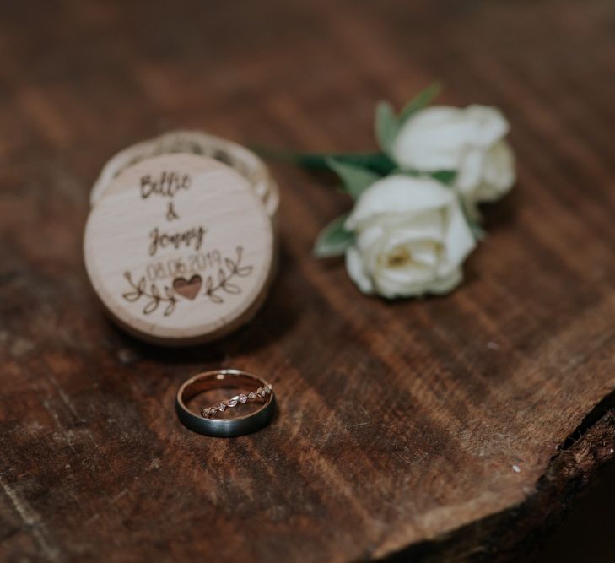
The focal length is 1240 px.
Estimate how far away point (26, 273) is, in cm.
33.8
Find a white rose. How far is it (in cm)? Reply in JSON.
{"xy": [407, 237], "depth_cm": 32.0}
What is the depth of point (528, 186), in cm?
37.4
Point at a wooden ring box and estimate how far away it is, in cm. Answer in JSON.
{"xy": [181, 237], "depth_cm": 31.4}
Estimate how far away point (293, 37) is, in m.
0.437
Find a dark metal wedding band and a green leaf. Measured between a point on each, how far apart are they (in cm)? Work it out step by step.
Dark metal wedding band: at (224, 423), depth ≈ 29.5 cm
Green leaf: at (385, 127), depth ≈ 35.0 cm
Offset in the image plane ≈ 8.8 cm
Depth offset = 35.0 - 29.5 = 5.5 cm
Total distance = √(offset in the image plane² + depth offset²) = √(8.8² + 5.5²) = 10.4 cm
